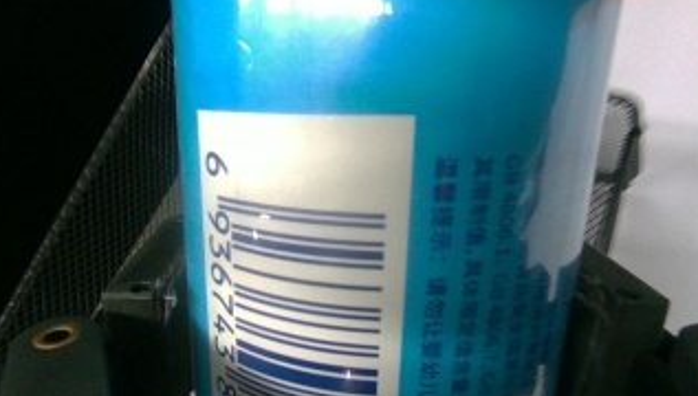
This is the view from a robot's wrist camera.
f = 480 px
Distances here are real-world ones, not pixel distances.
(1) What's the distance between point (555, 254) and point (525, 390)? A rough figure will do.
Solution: Approx. 19 mm.
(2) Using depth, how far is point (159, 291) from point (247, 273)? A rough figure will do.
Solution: Approx. 20 mm.
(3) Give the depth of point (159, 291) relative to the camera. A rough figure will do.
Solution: Approx. 68 mm.
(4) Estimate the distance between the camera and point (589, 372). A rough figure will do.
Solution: Approx. 74 mm.
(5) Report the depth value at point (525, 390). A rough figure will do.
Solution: Approx. 65 mm.
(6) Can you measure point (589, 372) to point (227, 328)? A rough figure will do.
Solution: Approx. 54 mm.
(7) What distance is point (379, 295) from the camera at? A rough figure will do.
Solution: Approx. 54 mm.
